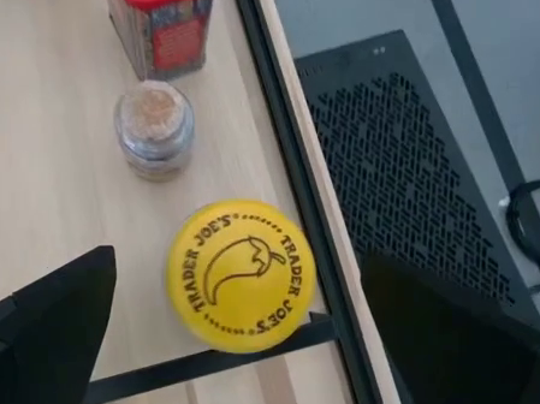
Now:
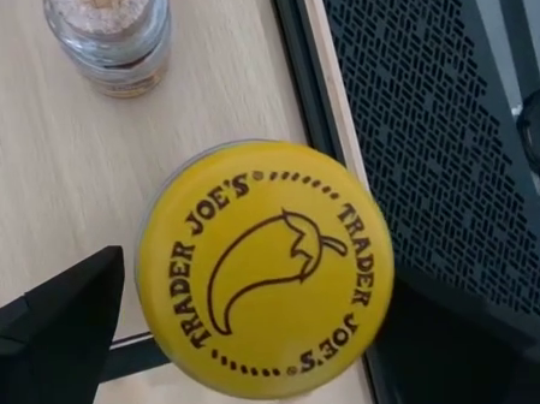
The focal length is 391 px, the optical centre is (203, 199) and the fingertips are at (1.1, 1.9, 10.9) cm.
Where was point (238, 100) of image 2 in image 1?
[240, 184]
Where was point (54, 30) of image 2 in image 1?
[118, 135]
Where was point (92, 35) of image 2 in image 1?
[143, 139]
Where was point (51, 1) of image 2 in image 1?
[120, 119]
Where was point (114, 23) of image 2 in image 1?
[159, 133]
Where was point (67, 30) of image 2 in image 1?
[128, 135]
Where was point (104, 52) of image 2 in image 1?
[149, 150]
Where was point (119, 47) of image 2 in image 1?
[160, 148]
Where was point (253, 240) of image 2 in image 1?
[231, 251]
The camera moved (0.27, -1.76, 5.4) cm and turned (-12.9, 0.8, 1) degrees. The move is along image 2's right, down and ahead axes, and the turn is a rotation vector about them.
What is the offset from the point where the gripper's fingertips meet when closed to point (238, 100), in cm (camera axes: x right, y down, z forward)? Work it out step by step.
Same point in image 1: (240, 184)
Lens distortion: small
Corrected for the turn = (240, 184) rotated by (12.9, -0.8, -1) degrees = (235, 93)
Disparity in y = 93 - 100 = -7 px, too small to triangulate
Depth: about 17.8 cm
Right of the camera = (x - centre x) * depth / focal length = (238 - 203) * 17.8 / 391 = 1.6 cm
Down from the camera = (y - centre y) * depth / focal length = (100 - 199) * 17.8 / 391 = -4.5 cm
Offset = (right, down, depth) - fingertips = (1.6, -4.5, 17.8) - (1.1, 1.9, 10.9) = (0.5, -6.4, 6.9) cm
If I closed now, would that point be between the fingertips? no
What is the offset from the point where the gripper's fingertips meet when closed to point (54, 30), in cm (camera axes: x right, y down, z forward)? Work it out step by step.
Same point in image 1: (118, 135)
Lens distortion: small
Corrected for the turn = (118, 135) rotated by (12.9, -0.8, -1) degrees = (104, 41)
Disparity in x = 104 - 54 = 50 px
Pixels from centre = 104 - 203 = -99 px
Depth = (focal length * move right - pixels from centre * move ahead) / disparity = (391 * 0.27 - (-99) * 5.4) / 50 = (105.57 - (-534.6)) / 50 = 640.17 / 50 = 12.8 cm
Right of the camera = (x - centre x) * depth / focal length = (54 - 203) * 12.8 / 391 = -4.9 cm
Down from the camera = (y - centre y) * depth / focal length = (30 - 199) * 12.8 / 391 = -5.5 cm
Offset = (right, down, depth) - fingertips = (-4.9, -5.5, 12.8) - (1.1, 1.9, 10.9) = (-6.0, -7.4, 1.9) cm
If I closed now, would that point be between the fingertips? no
